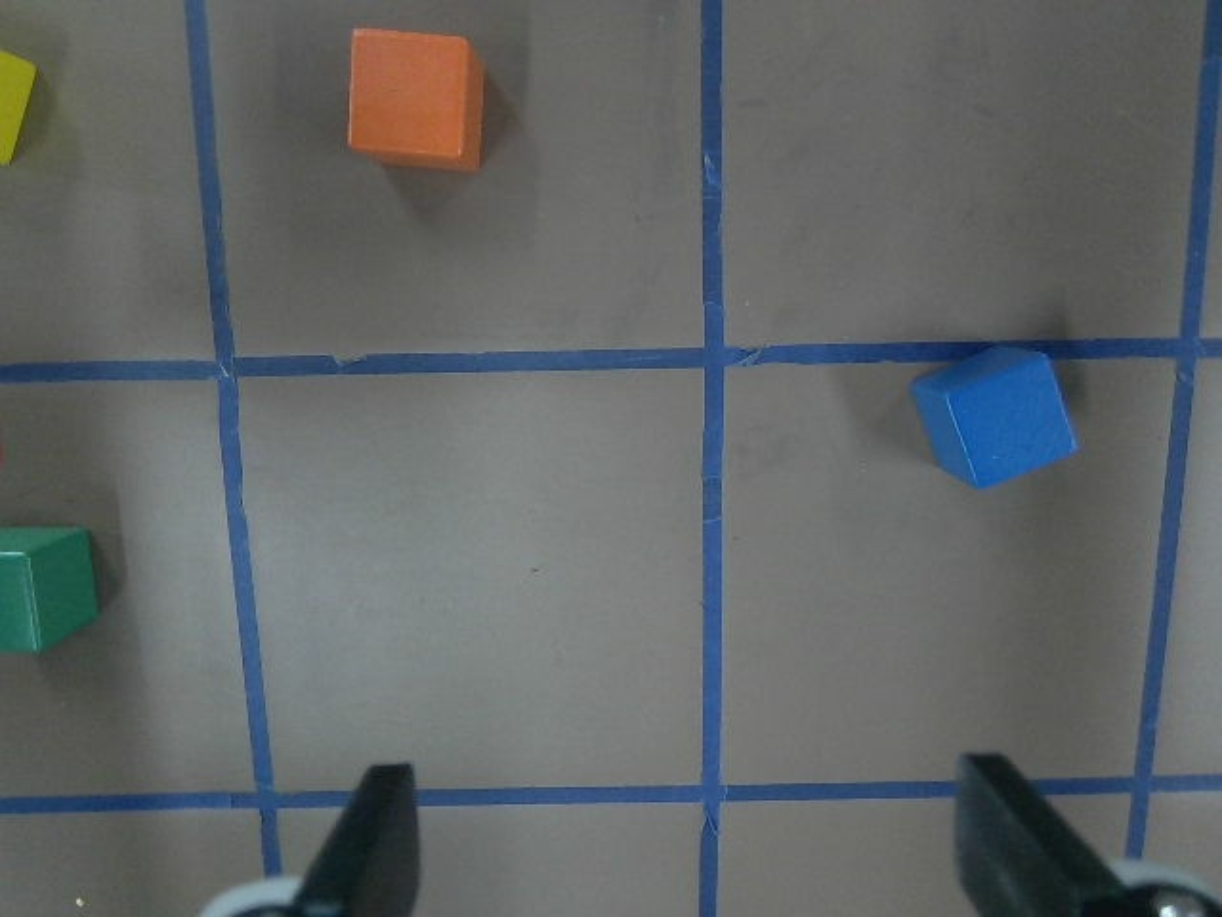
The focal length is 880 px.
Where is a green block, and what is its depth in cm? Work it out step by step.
Location: (48, 597)
Endpoints: (48, 528), (48, 646)
Size in pixels = 646 - 528 = 118 px
Real size ~ 5.9 cm
Distance = focal length * real size / size in pixels = 880 * 5.9 / 118 = 44.0 cm
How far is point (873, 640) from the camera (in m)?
0.469
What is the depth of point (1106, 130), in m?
0.422
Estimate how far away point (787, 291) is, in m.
0.436
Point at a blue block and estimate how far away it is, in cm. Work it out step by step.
Location: (990, 409)
Endpoints: (931, 439), (1058, 392)
Size in pixels = sqrt((1058 - 931)**2 + (439 - 392)**2) = 135 px
Real size ~ 6.0 cm
Distance = focal length * real size / size in pixels = 880 * 6.0 / 135 = 39.1 cm
